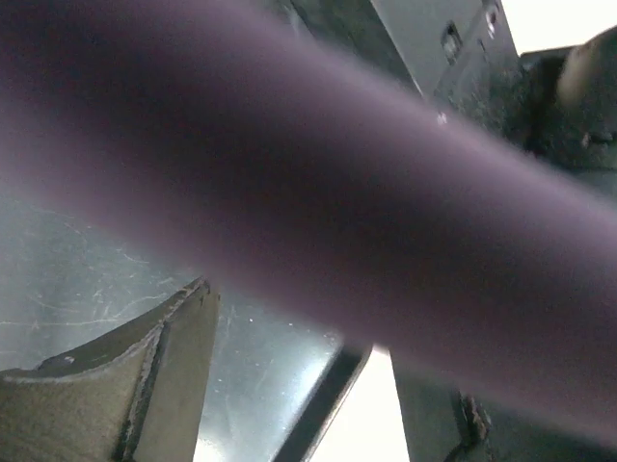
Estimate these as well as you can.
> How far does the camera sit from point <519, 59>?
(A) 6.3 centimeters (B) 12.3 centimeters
B
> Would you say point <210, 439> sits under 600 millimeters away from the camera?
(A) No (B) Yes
B
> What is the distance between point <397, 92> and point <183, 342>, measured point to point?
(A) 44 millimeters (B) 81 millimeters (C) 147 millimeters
B
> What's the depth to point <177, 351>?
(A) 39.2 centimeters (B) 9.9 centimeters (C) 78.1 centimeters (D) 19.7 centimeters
B
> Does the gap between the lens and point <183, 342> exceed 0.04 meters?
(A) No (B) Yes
B
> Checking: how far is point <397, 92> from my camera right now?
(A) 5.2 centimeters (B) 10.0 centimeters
B
